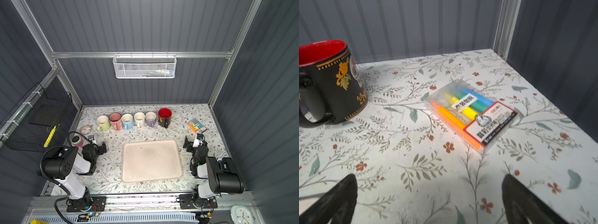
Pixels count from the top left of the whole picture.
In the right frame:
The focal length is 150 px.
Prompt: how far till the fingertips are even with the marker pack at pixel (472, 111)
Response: 14.8 cm.

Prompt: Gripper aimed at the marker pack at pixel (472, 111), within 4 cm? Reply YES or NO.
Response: NO.

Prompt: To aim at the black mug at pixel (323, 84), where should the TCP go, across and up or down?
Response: Left: 16.2 cm, then up: 0.3 cm.

